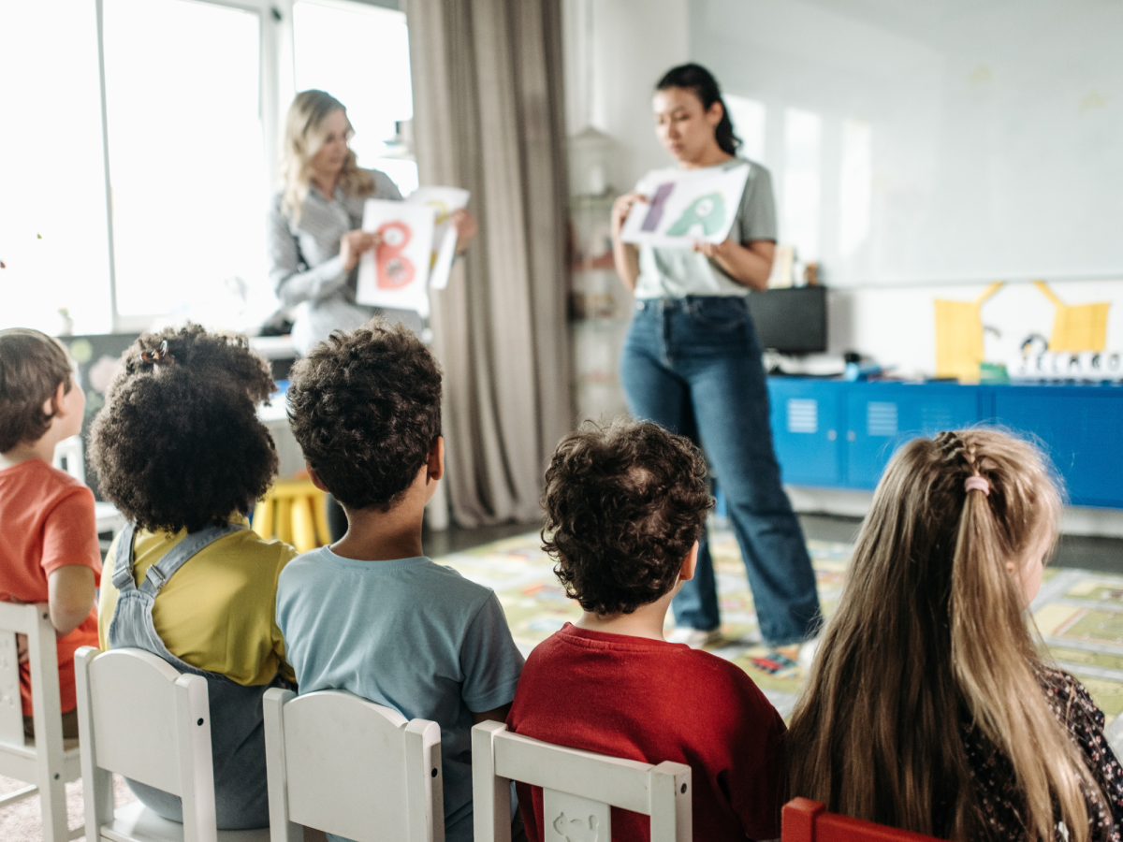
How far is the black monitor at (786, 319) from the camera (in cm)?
437.9
